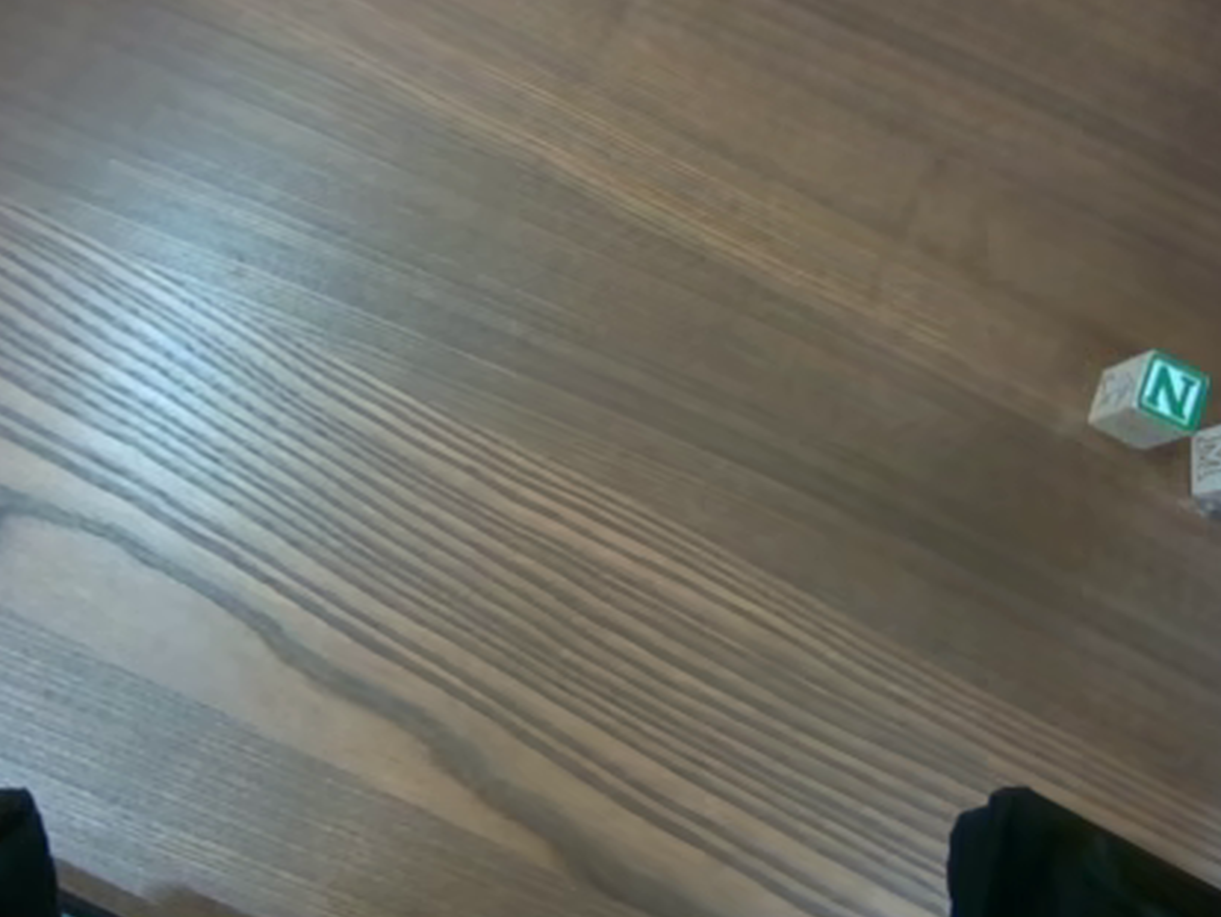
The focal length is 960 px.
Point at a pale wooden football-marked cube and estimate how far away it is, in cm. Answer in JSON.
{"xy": [1148, 402], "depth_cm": 40.9}
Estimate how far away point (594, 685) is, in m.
0.396
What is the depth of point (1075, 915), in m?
0.080
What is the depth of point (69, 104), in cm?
41.8
